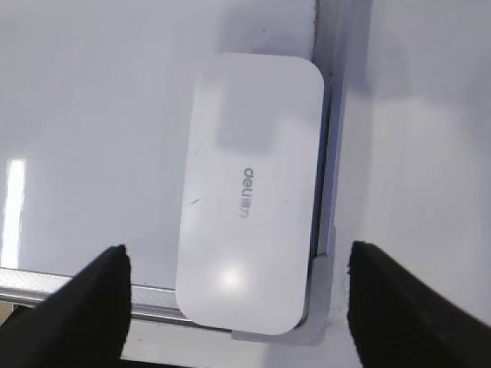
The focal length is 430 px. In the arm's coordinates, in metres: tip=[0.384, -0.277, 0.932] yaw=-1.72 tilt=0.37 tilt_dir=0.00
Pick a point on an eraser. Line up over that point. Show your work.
Eraser: at (248, 193)
Where the gripper would land: (244, 223)
Error right in the image ≈ 0.002 m
Error up in the image ≈ 0.014 m
Image right, in the arm's axes = (cos(yaw), sin(yaw)) = (cos(-1.72), sin(-1.72)) = (-0.149, -0.989)
Image up, in the arm's axes = (-sin(yaw), cos(yaw)) = (0.989, -0.149)
Move = error right · image right + error up · image up = 0.002 · (-0.149, -0.989) + 0.014 · (0.989, -0.149) = (0.014, -0.004) m
New position = tip + move = (0.384, -0.277) + (0.014, -0.004) = (0.398, -0.281) m
Length of the move = √(0.014² + (-0.004)²) = 0.015 m
Lined up before moving (within 0.02 m)? 0.015 < 0.02, so yes
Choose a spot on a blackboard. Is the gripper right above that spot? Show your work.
Blackboard: at (83, 120)
Where the gripper would land: (244, 223)
Error right in the image ≈ -0.093 m
Error up in the image ≈ 0.053 m
Image right, in the arm's axes = (cos(yaw), sin(yaw)) = (cos(-1.72), sin(-1.72)) = (-0.149, -0.989)
Image up, in the arm's axes = (-sin(yaw), cos(yaw)) = (0.989, -0.149)
Move = error right · image right + error up · image up = -0.093 · (-0.149, -0.989) + 0.053 · (0.989, -0.149) = (0.066, 0.084) m
New position = tip + move = (0.384, -0.277) + (0.066, 0.084) = (0.450, -0.193) m
Length of the move = √(0.066² + 0.084²) = 0.107 m
Lined up (within 0.02 m)? 0.107 ≥ 0.02, so no
